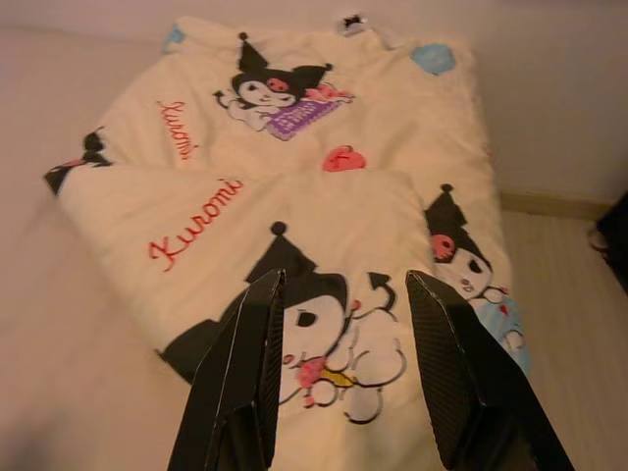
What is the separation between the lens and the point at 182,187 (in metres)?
0.517

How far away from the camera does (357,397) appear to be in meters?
0.317

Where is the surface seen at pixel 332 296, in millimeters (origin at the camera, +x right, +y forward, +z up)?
(16, 391, -66)

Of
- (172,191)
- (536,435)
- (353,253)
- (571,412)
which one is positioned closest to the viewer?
(536,435)

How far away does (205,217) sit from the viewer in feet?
1.602

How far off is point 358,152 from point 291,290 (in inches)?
11.92

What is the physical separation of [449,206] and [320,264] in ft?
0.748

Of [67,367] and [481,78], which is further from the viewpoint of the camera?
[481,78]

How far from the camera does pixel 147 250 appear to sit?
465mm

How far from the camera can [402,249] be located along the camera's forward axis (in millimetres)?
416

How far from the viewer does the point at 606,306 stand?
93.2 cm

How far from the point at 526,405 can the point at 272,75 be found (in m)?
0.802

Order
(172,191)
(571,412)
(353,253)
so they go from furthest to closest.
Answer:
(571,412) → (172,191) → (353,253)

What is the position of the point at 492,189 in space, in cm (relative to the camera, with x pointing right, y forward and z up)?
(25.4, 57.5, 5.8)

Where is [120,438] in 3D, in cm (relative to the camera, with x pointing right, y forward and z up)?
(-20.7, 41.5, -21.9)

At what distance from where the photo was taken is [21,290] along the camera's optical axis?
0.509 metres

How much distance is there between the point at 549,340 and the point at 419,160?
0.585 m

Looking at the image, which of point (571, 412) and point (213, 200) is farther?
point (571, 412)

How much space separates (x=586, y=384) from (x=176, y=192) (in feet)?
2.976

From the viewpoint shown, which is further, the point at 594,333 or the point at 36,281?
the point at 594,333

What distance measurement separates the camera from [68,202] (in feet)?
1.721

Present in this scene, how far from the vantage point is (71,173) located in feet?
1.735

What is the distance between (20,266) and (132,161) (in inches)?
8.05
